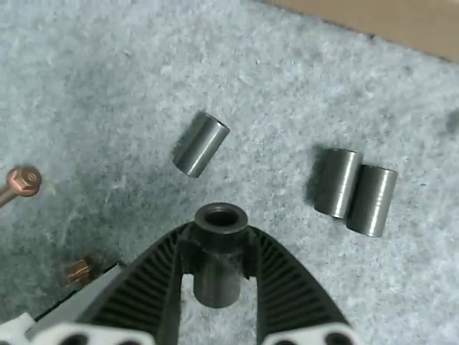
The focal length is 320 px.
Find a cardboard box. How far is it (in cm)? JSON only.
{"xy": [424, 25], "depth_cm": 14.2}
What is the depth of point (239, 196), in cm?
18.8
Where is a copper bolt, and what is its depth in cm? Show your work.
Location: (23, 179)
Endpoints: (13, 169), (22, 196)
Apparent size = sqrt((22 - 13)^2 + (196 - 169)^2) = 28 px
Real size ≈ 1.8 cm
Depth = focal length * real size / apparent size = 320 * 1.8 / 28 = 20.6 cm
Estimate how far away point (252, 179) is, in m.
0.186
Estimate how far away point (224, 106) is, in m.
0.189
